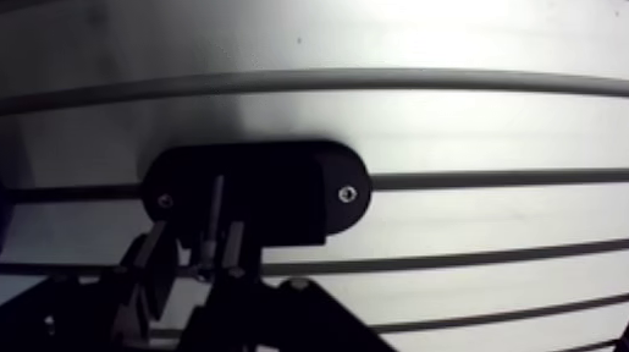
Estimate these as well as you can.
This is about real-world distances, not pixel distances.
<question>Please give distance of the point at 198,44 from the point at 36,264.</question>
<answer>0.170 m.</answer>
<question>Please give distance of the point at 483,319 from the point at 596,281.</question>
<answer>0.083 m.</answer>
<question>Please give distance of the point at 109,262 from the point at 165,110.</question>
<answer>0.096 m.</answer>
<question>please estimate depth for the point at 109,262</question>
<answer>0.233 m.</answer>
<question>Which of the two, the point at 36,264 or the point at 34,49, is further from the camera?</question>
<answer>The point at 36,264.</answer>
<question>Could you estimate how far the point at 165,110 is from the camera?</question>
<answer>0.196 m.</answer>
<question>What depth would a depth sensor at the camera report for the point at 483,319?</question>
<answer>0.272 m.</answer>
